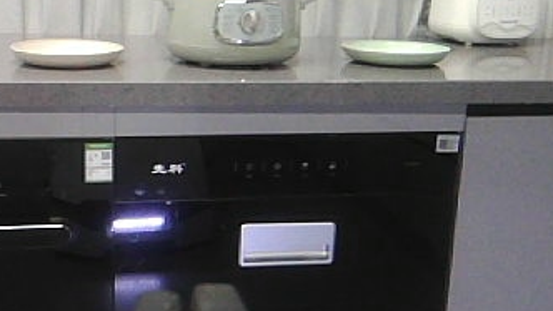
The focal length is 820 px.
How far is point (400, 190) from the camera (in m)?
1.40
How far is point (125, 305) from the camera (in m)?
1.37
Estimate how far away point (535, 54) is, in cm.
172.6
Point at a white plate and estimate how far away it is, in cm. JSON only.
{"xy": [55, 54], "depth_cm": 135.5}
